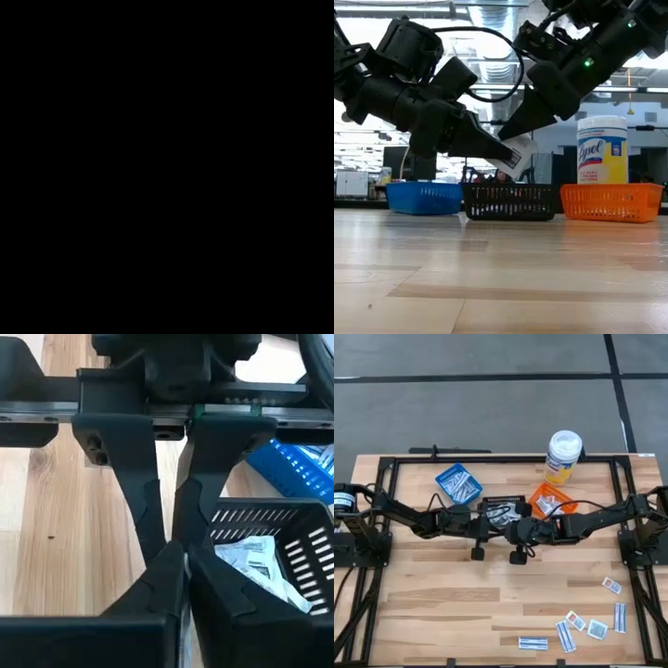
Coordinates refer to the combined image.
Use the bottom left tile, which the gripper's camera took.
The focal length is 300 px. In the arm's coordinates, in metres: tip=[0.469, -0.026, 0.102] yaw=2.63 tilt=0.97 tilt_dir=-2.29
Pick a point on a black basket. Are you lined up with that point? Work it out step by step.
Black basket: pixel (315, 540)
Going straight down, the gripper lands at: (125, 618)
Gap right in the picture ~ 0.138 m
Gap up in the picture ~ 0.058 m
Picture right, in the arm's axes = (cos(yaw), sin(yaw)) = (cos(2.63), sin(2.63)) = (-0.872, 0.490)
Picture up, in the arm's axes = (-sin(yaw), cos(yaw)) = (-0.490, -0.872)
Move = gap right * picture right + gap up * picture up = 0.138 * (-0.872, 0.490) + 0.058 * (-0.490, -0.872) = (-0.149, 0.017) m
Goal = tip + move = (0.469, -0.026) + (-0.149, 0.017) = (0.320, -0.009) m
Distance to move = sqrt((-0.149)**2 + 0.017**2) = 0.150 m
Lined up (within 0.02 m)? 0.150 >= 0.02, so no
